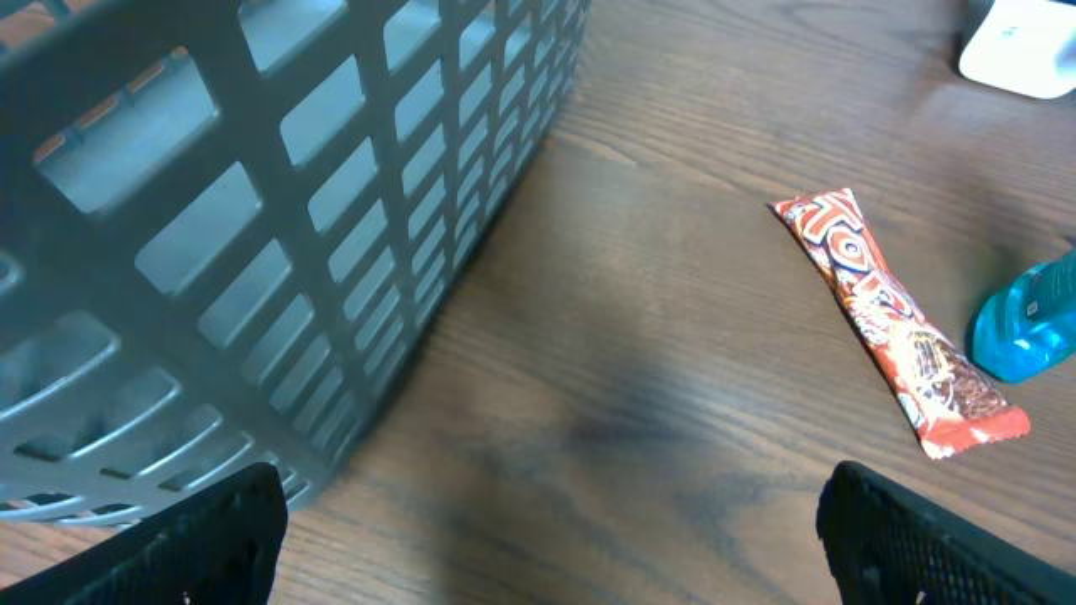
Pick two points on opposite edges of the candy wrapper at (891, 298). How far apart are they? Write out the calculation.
True span: about 16.1 cm
Endpoints: (825, 193), (981, 442)
Span in the image = sqrt((981 - 825)^2 + (442 - 193)^2) = 294 px
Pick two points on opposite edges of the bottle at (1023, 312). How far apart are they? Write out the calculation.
True span: about 5.5 cm
Endpoints: (1023, 274), (1023, 378)
Span in the image = 378 - 274 = 104 px
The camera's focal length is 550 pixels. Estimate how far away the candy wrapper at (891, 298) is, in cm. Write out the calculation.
Distance = focal length * true span / span in the image = 550 * 16.1 / 294 = 30.1 cm
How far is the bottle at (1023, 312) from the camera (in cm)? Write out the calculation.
Distance = focal length * true span / span in the image = 550 * 5.5 / 104 = 29.1 cm
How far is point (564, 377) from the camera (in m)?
0.290
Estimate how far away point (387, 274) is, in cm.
20.2
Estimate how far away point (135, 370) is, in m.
0.108
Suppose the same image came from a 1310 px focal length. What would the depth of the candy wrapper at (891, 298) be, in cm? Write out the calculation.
Distance = focal length * true span / span in the image = 1310 * 16.1 / 294 = 71.7 cm
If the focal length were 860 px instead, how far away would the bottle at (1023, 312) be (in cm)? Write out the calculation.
Distance = focal length * true span / span in the image = 860 * 5.5 / 104 = 45.5 cm
